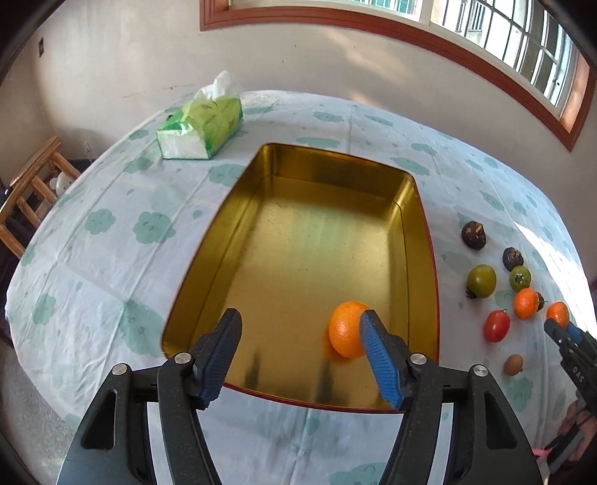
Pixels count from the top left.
What distance separates the gold tin tray at column 425, row 238 from the camera?
Answer: 17.9cm.
From the viewpoint of this shot, is the surface at column 157, row 158 under 60cm away?
Answer: Yes.
Guess how far the green tissue pack at column 202, row 125 is from the lens.
Answer: 26.6cm.
